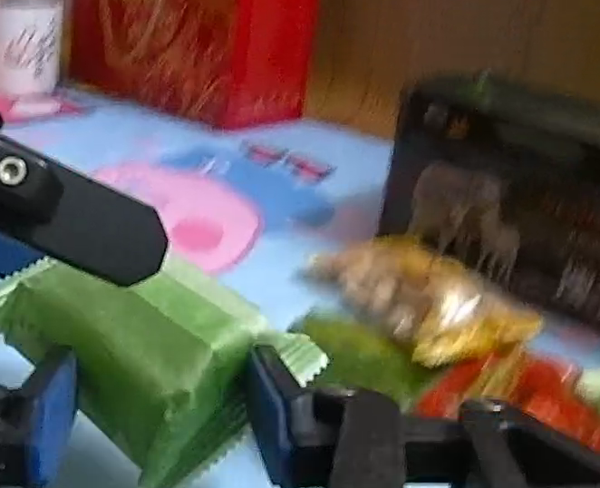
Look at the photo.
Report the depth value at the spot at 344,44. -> roughly 22.3 inches
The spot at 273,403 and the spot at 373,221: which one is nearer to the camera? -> the spot at 273,403
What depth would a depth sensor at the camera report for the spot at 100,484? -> roughly 6.9 inches
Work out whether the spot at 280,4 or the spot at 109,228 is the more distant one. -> the spot at 280,4
